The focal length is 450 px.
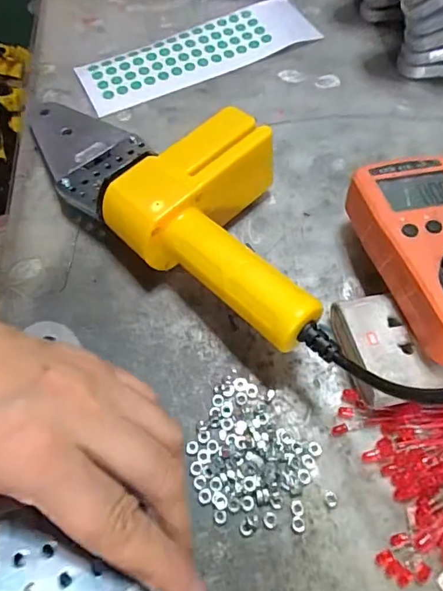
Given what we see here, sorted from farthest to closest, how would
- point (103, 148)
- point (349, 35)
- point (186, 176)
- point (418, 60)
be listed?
point (349, 35) > point (418, 60) > point (103, 148) > point (186, 176)

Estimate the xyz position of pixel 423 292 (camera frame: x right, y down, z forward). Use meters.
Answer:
(0.101, -0.003, 0.237)

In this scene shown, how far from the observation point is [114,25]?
1.361 ft

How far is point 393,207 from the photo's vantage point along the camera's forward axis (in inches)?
10.48

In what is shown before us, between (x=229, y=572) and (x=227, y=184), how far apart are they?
8.31 inches

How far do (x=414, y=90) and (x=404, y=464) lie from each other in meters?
0.30

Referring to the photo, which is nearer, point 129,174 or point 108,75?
point 129,174

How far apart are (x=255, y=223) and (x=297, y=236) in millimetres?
31

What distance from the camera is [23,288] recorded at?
0.30m

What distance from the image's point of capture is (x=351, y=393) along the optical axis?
10.77 inches

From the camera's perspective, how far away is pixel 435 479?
249mm

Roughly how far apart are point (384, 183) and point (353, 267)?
0.06m

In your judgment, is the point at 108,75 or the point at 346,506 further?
the point at 108,75

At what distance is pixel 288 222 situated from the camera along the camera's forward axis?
326 mm

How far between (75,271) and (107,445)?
16.6 centimetres

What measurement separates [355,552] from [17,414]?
184 millimetres

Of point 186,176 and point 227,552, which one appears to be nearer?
point 227,552

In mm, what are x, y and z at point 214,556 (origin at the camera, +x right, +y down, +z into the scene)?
(-4, 129, 240)

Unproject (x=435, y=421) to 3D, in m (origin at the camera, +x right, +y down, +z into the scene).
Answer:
(0.116, 0.067, 0.263)

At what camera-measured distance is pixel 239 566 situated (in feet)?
0.79

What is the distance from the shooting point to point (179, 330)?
11.35 inches

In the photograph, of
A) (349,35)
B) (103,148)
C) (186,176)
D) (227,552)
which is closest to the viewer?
(227,552)

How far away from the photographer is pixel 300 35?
1.336ft
